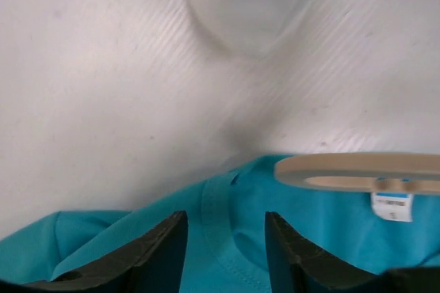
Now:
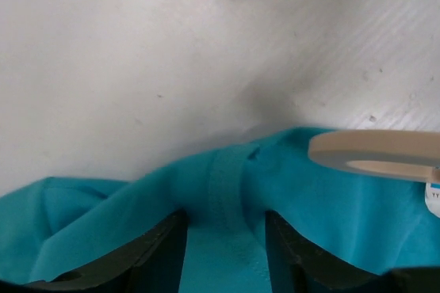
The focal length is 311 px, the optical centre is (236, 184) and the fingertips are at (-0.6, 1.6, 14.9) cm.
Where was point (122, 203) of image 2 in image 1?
[124, 229]
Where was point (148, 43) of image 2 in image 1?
[140, 96]
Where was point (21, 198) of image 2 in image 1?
[35, 230]
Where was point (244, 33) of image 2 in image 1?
[217, 85]
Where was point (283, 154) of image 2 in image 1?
[256, 178]
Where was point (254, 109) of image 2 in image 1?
[229, 143]
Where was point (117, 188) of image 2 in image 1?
[119, 217]
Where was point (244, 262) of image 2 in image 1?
[232, 273]
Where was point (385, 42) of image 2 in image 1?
[326, 86]
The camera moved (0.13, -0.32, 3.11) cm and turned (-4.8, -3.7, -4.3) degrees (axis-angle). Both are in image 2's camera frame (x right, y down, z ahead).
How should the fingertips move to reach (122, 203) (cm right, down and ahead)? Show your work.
Same point in image 1: (124, 229)
Lens distortion: small
Without the rotation = (124, 229) rotated by (4.8, 3.7, 4.3) degrees = (145, 194)
Shift in x = 145 − 122 = 23 px
Pixels from centre = 145 − 236 = -91 px
Depth = (focal length × move right − pixels from centre × move ahead) ÷ shift = (311 × 0.13 − (-91) × 3.11) ÷ 23 = (40.43 − (-283.01)) ÷ 23 = 323.44 ÷ 23 = 14.1 cm
Right of the camera = (x − centre x) × depth ÷ focal length = (122 − 236) × 14.1 ÷ 311 = -5.2 cm
Down from the camera = (y − centre y) × depth ÷ focal length = (203 − 184) × 14.1 ÷ 311 = 0.9 cm
Offset = (right, down, depth) − fingertips = (-5.2, 0.9, 14.1) − (-0.6, 1.6, 14.9) = (-4.6, -0.7, -0.8) cm
Would the fingertips close on that exact spot? maybe
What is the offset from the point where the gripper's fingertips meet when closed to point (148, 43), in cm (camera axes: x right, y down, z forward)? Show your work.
Same point in image 1: (140, 96)
Lens distortion: small
Without the rotation = (140, 96) rotated by (4.8, 3.7, 4.3) degrees = (167, 63)
Shift in y = 63 − 43 = 20 px
Pixels from centre = 63 − 184 = -121 px
Depth = (focal length × move down − pixels from centre × move ahead) ÷ shift = (311 × (-0.32) − (-121) × 3.11) ÷ 20 = (-99.52 − (-376.31)) ÷ 20 = 276.79 ÷ 20 = 13.8 cm
Right of the camera = (x − centre x) × depth ÷ focal length = (148 − 236) × 13.8 ÷ 311 = -3.9 cm
Down from the camera = (y − centre y) × depth ÷ focal length = (43 − 184) × 13.8 ÷ 311 = -6.3 cm
Offset = (right, down, depth) − fingertips = (-3.9, -6.3, 13.8) − (-0.6, 1.6, 14.9) = (-3.3, -7.9, -1.1) cm
Would the fingertips close on that exact spot? no
